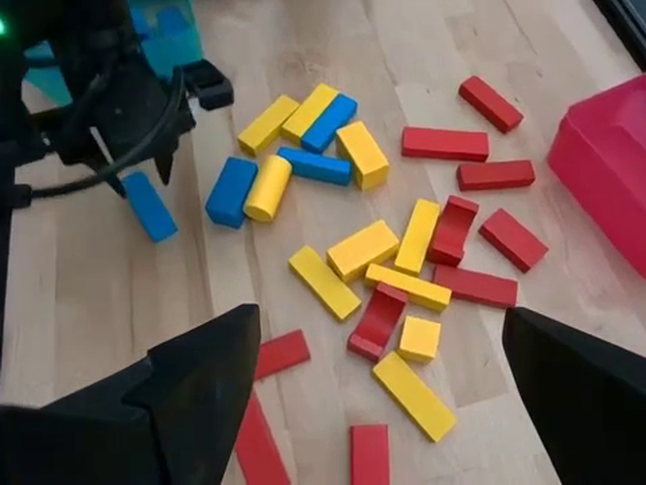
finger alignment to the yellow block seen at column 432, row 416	Right 6.0cm / down 19.7cm.
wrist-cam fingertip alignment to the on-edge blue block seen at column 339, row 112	Left 1.7cm / up 2.4cm.
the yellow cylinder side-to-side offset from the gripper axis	Left 8.1cm.
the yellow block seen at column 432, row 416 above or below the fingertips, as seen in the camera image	Below.
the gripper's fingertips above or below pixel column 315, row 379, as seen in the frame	Above.
